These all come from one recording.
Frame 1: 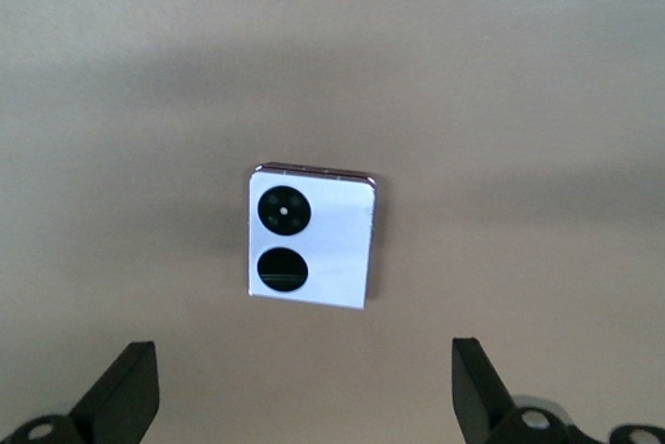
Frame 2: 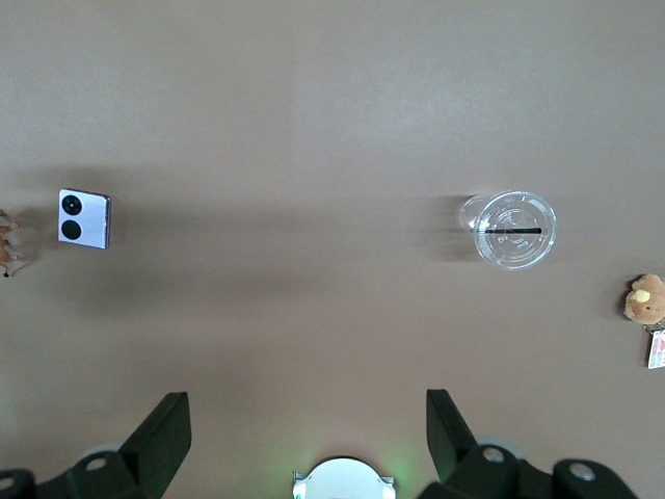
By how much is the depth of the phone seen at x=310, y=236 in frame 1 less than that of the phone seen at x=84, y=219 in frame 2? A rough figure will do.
13 inches
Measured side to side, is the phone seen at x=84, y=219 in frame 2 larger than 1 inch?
yes
